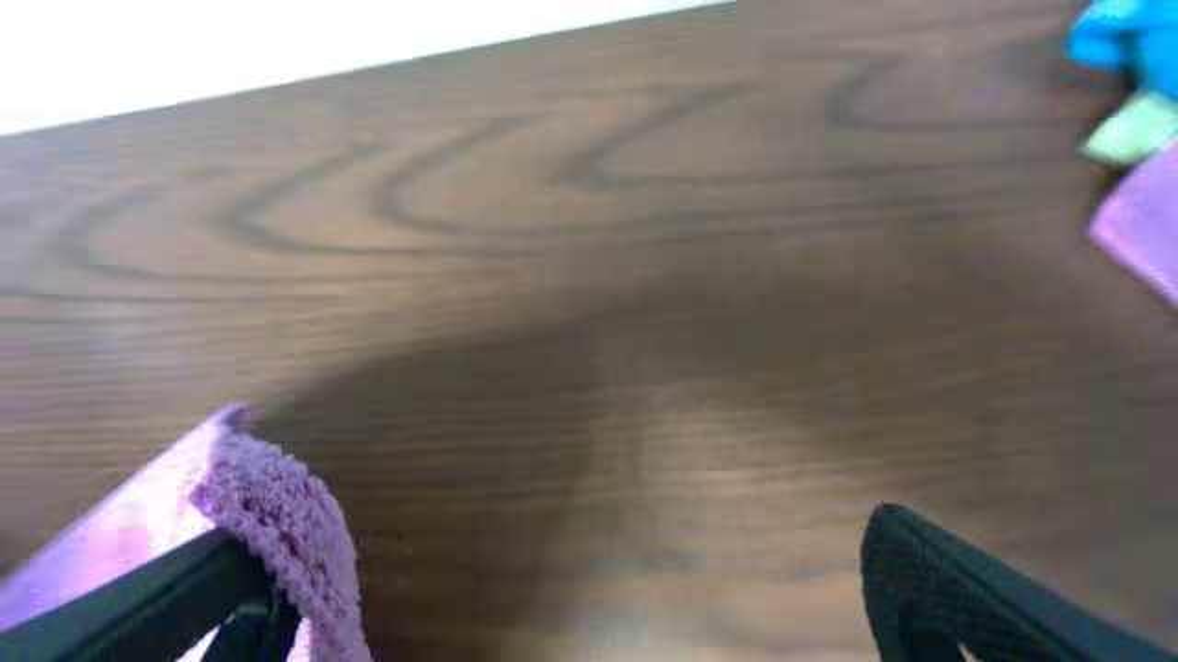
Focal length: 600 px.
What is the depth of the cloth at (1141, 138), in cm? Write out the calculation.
Real size ≈ 2.4 cm
Opposite edges: (1117, 113), (1155, 153)
Apparent size = √((1155 − 1117)² + (153 − 113)²) = 55 px
Distance = focal length × real size / apparent size = 600 × 2.4 / 55 = 26.2 cm
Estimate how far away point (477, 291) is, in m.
0.29
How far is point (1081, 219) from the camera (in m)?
0.25
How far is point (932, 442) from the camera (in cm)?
23.3
